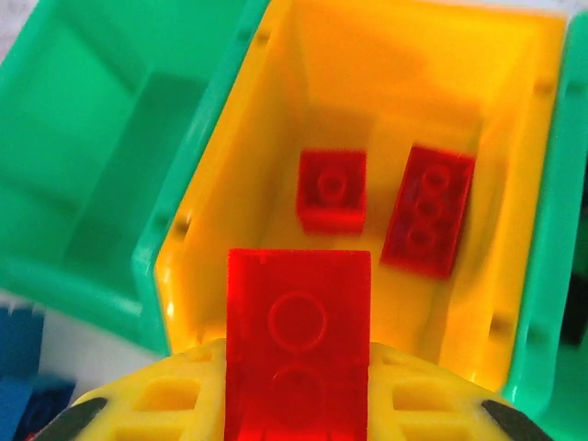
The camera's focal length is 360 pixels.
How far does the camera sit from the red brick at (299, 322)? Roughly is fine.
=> I'd say 7 centimetres.
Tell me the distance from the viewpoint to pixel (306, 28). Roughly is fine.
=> I'd say 17 centimetres.
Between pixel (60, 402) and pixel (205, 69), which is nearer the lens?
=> Pixel (60, 402).
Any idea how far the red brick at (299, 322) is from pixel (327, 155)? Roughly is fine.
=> It comes to 11 centimetres.
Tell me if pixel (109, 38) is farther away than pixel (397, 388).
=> yep
